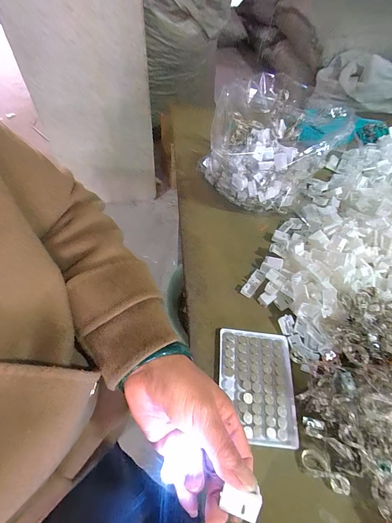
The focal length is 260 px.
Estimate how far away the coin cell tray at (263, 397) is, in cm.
32.9
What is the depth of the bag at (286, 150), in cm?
47.4
